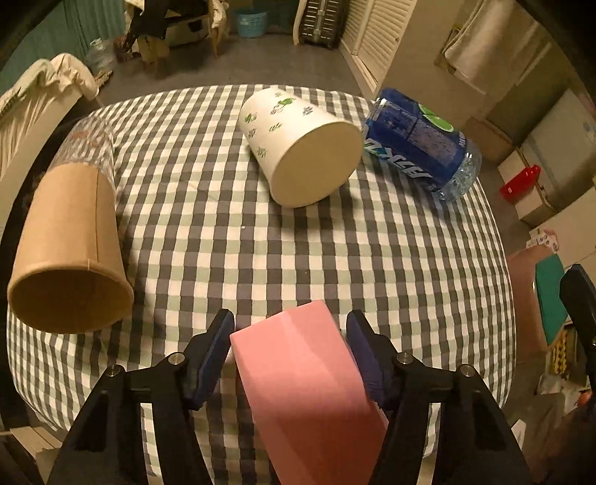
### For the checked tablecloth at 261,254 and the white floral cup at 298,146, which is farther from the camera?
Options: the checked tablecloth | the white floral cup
the checked tablecloth

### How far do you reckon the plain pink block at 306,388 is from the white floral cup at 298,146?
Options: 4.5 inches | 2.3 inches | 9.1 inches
4.5 inches

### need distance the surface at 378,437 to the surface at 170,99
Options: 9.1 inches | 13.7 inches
13.7 inches

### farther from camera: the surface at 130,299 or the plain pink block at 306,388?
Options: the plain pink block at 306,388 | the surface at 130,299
the surface at 130,299

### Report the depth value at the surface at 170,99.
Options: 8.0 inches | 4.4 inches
8.0 inches

